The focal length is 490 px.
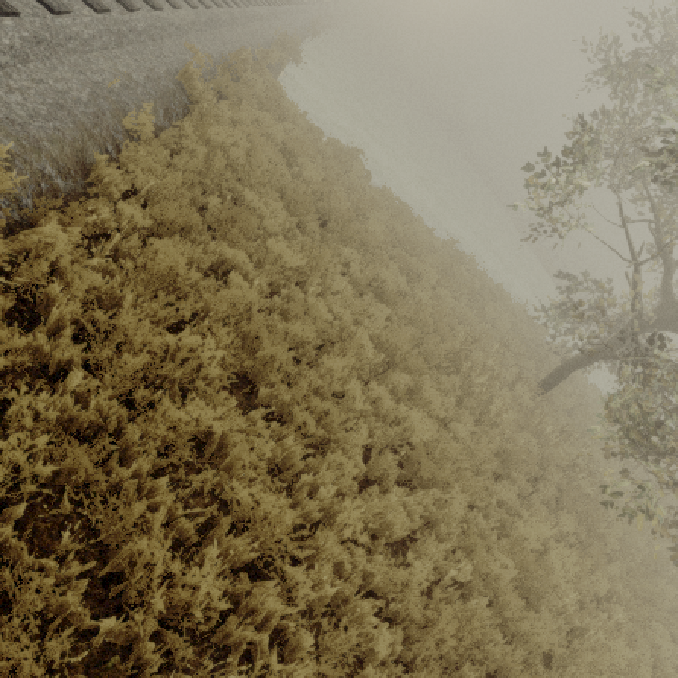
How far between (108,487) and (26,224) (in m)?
2.99

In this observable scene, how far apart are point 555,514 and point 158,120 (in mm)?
10485

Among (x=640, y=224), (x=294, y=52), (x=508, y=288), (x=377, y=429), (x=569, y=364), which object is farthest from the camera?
(x=640, y=224)

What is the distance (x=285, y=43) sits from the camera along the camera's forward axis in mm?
20074

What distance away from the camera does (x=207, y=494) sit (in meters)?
4.66

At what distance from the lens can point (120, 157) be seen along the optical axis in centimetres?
714

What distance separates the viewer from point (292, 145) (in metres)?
12.1

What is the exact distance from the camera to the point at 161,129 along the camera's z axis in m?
8.59

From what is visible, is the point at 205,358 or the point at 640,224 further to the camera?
the point at 640,224

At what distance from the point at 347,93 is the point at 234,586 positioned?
33366 millimetres

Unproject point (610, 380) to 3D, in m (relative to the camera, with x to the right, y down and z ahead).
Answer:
(16.02, 2.48, 27.71)

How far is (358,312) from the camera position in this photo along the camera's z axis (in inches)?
356

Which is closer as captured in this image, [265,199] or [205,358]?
[205,358]

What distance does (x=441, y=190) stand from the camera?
3213 cm

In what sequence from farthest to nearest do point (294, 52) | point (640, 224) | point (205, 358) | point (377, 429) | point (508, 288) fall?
point (640, 224) → point (508, 288) → point (294, 52) → point (377, 429) → point (205, 358)

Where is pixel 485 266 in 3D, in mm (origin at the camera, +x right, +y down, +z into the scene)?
(7197, -3489, 23432)

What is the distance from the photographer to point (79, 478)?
378 centimetres

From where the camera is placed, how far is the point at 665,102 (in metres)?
11.3

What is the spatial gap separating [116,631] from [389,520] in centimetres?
316

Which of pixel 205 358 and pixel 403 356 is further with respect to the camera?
pixel 403 356

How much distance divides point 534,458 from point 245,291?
6701 millimetres

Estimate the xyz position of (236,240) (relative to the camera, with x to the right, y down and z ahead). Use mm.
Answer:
(-1509, -1454, 7416)

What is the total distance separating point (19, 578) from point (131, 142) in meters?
6.29
